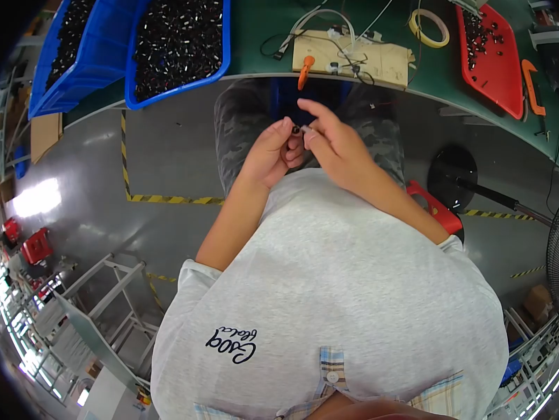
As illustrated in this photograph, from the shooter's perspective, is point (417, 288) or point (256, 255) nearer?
point (417, 288)

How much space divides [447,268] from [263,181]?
31.7 cm

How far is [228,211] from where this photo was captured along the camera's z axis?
366mm

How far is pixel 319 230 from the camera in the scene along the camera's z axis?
316mm

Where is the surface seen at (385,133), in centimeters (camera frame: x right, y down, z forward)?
(26.1, -19.2, 46.4)

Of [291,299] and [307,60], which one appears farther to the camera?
[307,60]

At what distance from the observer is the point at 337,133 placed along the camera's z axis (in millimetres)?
270

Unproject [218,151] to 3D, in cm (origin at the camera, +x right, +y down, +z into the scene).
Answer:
(-16.7, -15.7, 55.1)

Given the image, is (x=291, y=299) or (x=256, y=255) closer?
(x=291, y=299)

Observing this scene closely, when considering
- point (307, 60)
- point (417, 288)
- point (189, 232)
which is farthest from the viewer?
point (189, 232)

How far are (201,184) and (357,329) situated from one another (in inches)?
45.85

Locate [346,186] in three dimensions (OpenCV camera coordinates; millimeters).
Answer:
(93, -34, 289)

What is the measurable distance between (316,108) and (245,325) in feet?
0.956

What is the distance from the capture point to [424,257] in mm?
235

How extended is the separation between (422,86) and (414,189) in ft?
2.214

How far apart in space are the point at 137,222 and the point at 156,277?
465 millimetres

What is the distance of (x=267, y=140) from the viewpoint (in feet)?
1.101

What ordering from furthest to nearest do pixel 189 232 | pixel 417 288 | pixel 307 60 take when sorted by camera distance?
pixel 189 232 → pixel 307 60 → pixel 417 288

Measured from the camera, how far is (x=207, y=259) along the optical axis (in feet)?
1.257

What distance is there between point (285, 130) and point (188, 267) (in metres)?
0.300

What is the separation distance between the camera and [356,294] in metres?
0.214

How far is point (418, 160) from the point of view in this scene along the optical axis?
1.022 metres

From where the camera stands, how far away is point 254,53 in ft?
0.995
